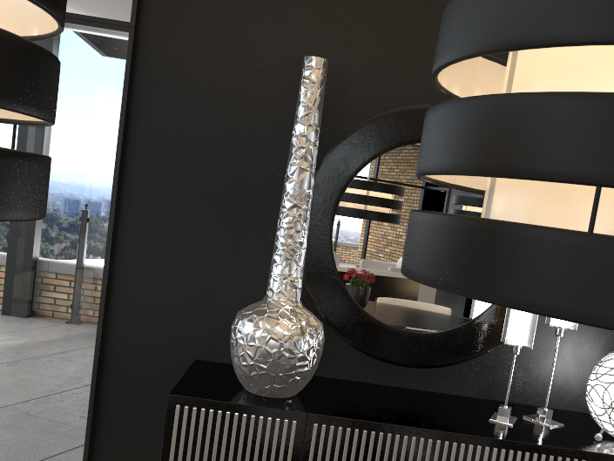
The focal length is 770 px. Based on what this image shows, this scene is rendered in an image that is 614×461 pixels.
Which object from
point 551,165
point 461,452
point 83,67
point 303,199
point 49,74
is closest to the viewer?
point 551,165

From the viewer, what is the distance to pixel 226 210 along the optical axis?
3160 millimetres

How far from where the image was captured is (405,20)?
3.13m

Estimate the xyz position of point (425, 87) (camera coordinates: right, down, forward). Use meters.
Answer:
(0.48, -0.57, 3.14)

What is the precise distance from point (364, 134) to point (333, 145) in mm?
133

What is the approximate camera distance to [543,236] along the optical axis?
56 cm

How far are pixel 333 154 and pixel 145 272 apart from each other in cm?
90

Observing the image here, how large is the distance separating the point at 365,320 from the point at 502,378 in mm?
640

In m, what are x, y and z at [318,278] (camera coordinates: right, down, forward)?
(0.05, 0.20, 3.14)

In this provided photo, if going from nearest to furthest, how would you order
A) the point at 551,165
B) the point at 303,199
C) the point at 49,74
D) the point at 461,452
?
1. the point at 551,165
2. the point at 49,74
3. the point at 461,452
4. the point at 303,199

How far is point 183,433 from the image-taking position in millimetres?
2585

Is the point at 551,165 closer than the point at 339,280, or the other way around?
the point at 551,165

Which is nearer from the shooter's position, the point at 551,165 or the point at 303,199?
the point at 551,165

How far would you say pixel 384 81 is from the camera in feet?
10.3

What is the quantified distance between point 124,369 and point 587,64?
2.83m

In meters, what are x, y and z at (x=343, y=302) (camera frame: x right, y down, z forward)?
(0.15, 0.30, 3.14)

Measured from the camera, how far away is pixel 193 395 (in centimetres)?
262

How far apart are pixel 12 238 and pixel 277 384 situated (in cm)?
129

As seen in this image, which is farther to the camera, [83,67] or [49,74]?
[83,67]

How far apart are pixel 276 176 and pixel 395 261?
594 millimetres

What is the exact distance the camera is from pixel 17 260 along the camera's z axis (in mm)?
3167

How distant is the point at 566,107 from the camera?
559 millimetres

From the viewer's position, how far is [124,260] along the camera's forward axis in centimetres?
317
